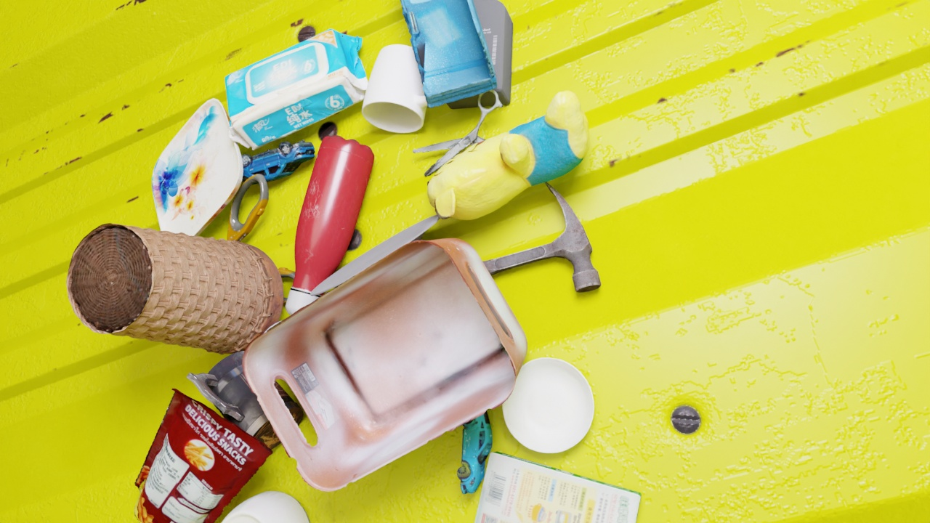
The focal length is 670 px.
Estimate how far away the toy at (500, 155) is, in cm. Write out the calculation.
Edge pixels: (433, 207), (585, 116)
Physical span ~ 20.5 cm
Span in pixels = sqrt((585 - 433)**2 + (207 - 116)**2) = 177 px
Distance = focal length * physical span / span in pixels = 670 * 20.5 / 177 = 77.6 cm
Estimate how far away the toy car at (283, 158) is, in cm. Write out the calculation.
Edge pixels: (243, 172), (314, 149)
Physical span ~ 10.5 cm
Span in pixels = sqrt((314 - 243)**2 + (172 - 149)**2) = 75 px
Distance = focal length * physical span / span in pixels = 670 * 10.5 / 75 = 93.8 cm
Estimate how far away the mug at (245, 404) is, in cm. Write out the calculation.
Edge pixels: (191, 373), (270, 449)
Physical span ~ 13.6 cm
Span in pixels = sqrt((270 - 191)**2 + (449 - 373)**2) = 110 px
Distance = focal length * physical span / span in pixels = 670 * 13.6 / 110 = 82.8 cm
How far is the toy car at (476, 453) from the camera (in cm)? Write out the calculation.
Edge pixels: (480, 415), (470, 493)
Physical span ~ 8.9 cm
Span in pixels = sqrt((480 - 470)**2 + (493 - 415)**2) = 79 px
Distance = focal length * physical span / span in pixels = 670 * 8.9 / 79 = 75.5 cm
